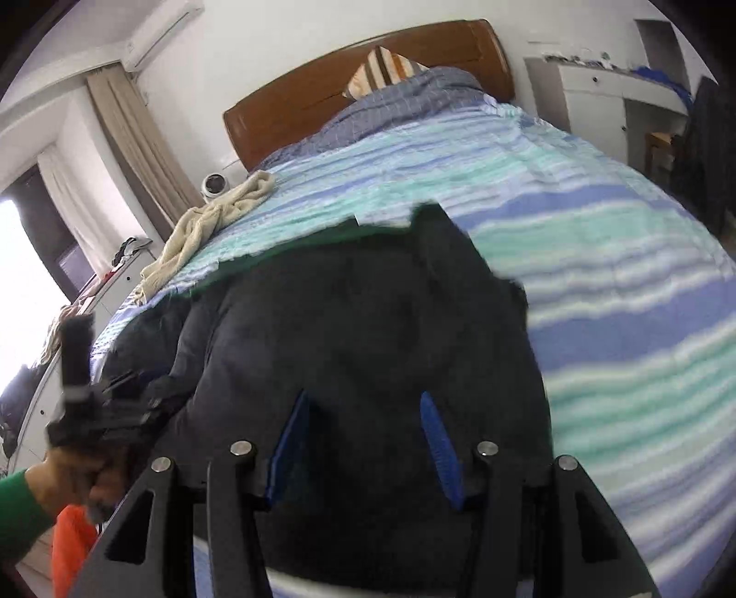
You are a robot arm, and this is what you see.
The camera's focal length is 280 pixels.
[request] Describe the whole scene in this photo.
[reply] This is a bedroom with a large bed covered in striped bedding, with a dark piece of clothing lying across it. White furniture stands on both sides of the room, and there is a bright window on the left. Someone with a green sleeve is partly visible at the left edge.
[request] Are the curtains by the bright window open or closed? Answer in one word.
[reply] Open
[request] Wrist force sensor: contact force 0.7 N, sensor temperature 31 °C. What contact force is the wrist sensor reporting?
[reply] 0.7 N
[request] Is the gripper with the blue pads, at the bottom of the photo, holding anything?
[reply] It doesn't appear to be gripping anything, with its blue pads spread apart in front of dark cloth.
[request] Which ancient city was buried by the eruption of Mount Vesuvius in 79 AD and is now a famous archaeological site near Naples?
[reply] The city was Pompeii.
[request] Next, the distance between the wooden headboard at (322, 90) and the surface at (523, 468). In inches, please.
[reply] Looks like 67.6 inches.
